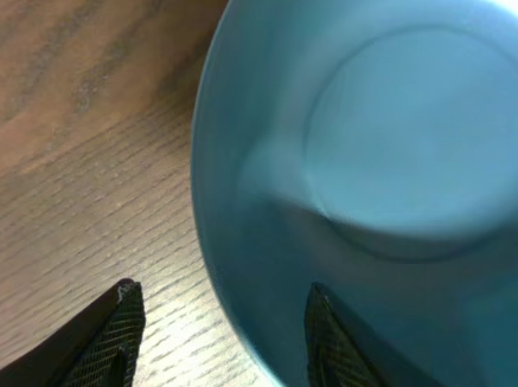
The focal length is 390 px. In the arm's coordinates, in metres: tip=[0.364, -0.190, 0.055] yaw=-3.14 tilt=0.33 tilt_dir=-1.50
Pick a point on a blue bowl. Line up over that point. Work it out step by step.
Blue bowl: at (397, 152)
Spot straight below the gripper: (218, 313)
Offset right in the image ≈ 0.067 m
Offset up in the image ≈ 0.038 m
Image right, in the arm's axes = (cos(yaw), sin(yaw)) = (cos(-3.14), sin(-3.14)) = (-1.000, -0.002)
Image up, in the arm's axes = (-sin(yaw), cos(yaw)) = (0.002, -1.000)
Move = offset right × image right + offset up × image up = 0.067 × (-1.000, -0.002) + 0.038 × (0.002, -1.000) = (-0.067, -0.038) m
New position = tip + move = (0.364, -0.190) + (-0.067, -0.038) = (0.297, -0.228) m
Distance to move = √((-0.067)² + (-0.038)²) = 0.077 m
Already lined up (within 0.02 m)? 0.077 ≥ 0.02, so no
